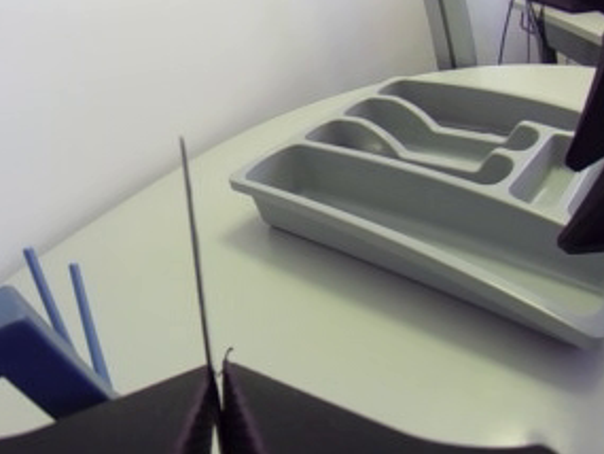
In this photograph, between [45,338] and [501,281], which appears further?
[501,281]

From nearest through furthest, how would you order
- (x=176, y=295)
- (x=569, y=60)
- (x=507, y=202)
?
(x=507, y=202)
(x=176, y=295)
(x=569, y=60)

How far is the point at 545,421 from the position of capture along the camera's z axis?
23.2 centimetres

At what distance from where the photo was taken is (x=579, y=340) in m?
0.240

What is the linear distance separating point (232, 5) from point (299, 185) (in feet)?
1.285

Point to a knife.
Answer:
(196,255)

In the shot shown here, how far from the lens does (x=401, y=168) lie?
0.402 meters

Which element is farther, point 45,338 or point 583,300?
point 583,300

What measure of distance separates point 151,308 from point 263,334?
123 mm

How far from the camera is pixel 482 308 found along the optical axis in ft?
1.042

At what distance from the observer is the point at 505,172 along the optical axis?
39.4cm

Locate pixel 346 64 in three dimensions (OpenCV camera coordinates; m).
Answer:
(0.096, -0.320, 0.916)

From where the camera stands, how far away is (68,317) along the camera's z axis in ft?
1.429

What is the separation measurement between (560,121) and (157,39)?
0.543 metres

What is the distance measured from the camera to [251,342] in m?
0.349

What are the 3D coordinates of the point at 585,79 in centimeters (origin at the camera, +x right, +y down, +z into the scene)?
(43.2, -21.8, 60.4)

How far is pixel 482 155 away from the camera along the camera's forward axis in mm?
478

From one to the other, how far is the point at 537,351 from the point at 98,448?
0.291m
